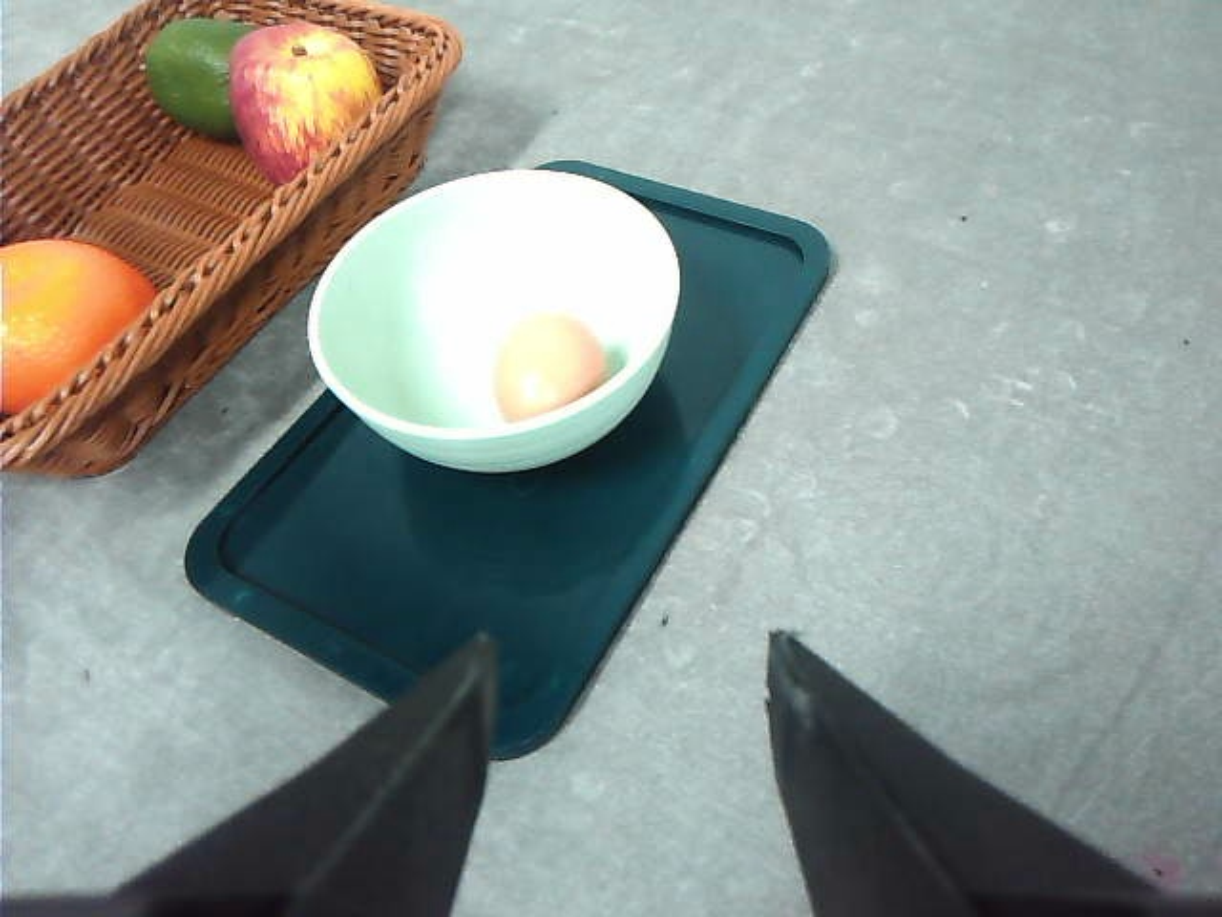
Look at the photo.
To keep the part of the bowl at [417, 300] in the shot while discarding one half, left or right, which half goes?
right
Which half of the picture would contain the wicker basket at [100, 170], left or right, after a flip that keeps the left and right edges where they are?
left
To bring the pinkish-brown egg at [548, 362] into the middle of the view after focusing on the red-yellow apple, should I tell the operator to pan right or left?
right
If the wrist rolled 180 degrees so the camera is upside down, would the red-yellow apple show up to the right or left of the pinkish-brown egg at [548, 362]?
right
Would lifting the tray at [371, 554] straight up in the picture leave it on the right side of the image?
no
